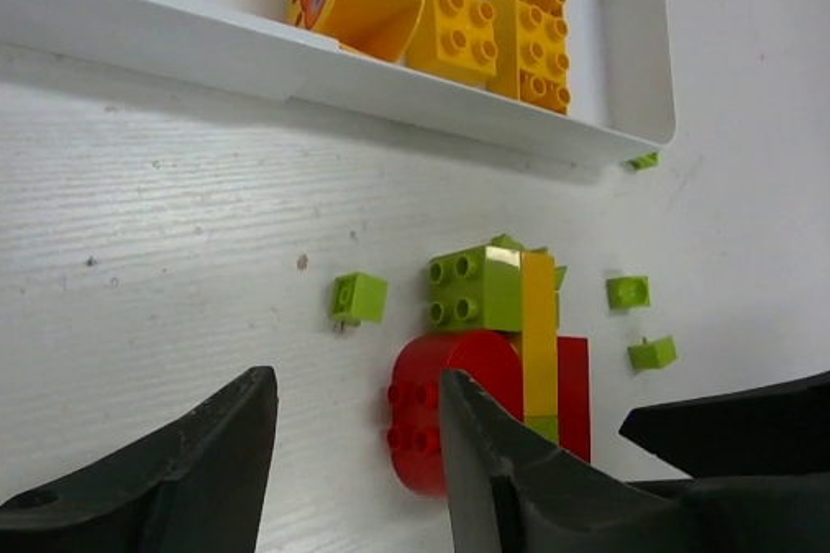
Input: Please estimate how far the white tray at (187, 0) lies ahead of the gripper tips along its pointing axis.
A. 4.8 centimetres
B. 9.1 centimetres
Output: B.
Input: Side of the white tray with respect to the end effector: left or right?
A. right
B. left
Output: B.
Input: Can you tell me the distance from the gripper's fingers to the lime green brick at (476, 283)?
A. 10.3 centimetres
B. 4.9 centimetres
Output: A.
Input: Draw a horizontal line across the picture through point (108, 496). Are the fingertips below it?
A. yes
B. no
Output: B.
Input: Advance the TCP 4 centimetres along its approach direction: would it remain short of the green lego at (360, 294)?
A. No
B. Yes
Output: B.
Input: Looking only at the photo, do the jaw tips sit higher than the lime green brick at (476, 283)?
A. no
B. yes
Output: A.
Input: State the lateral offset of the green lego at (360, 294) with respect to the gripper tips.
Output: left by 0.5 centimetres
